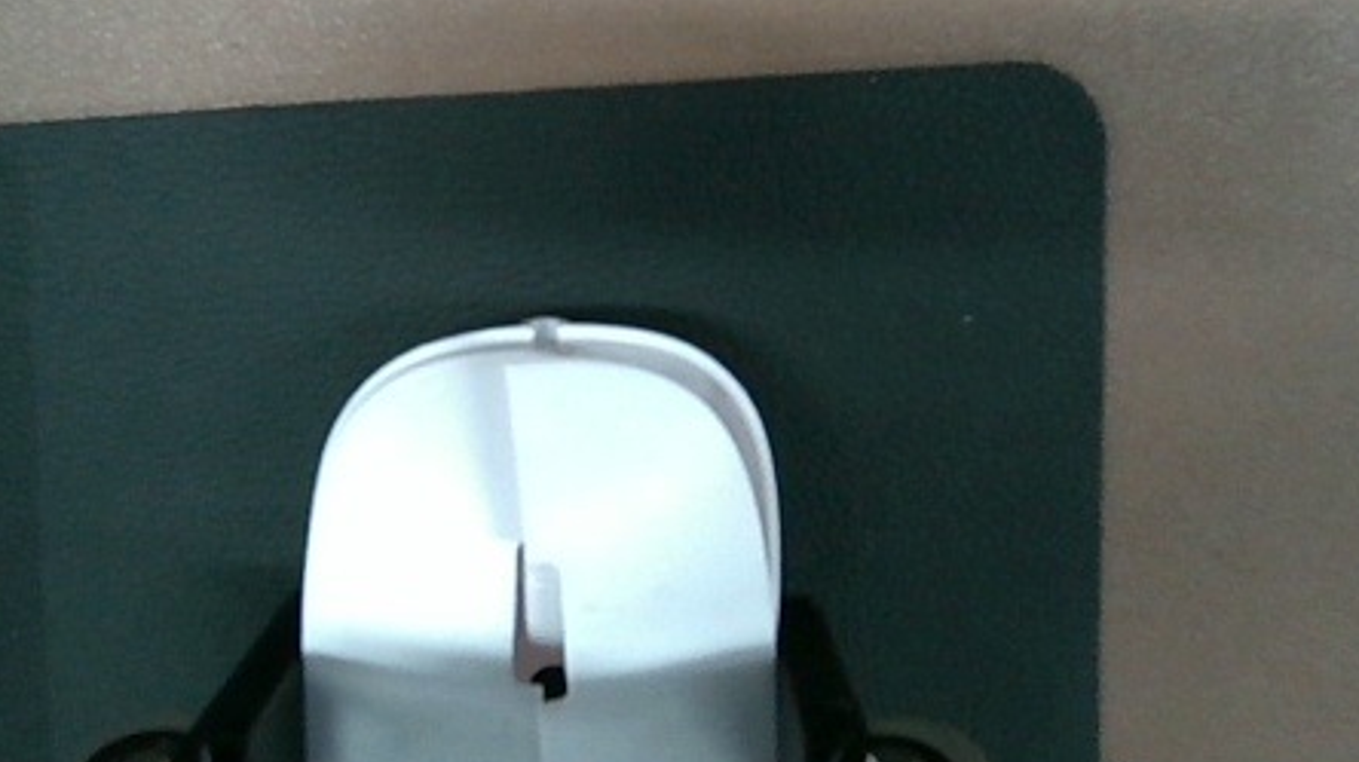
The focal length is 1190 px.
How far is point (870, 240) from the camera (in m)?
0.154
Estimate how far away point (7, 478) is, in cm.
15.8
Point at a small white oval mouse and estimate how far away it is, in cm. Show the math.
Pixel: (543, 567)
Edge pixels: (304, 644), (772, 644)
Size in pixels = 772 - 304 = 468 px
Actual size ~ 5.3 cm
Depth = focal length * actual size / size in pixels = 1190 * 5.3 / 468 = 13.5 cm
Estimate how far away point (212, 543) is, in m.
0.160
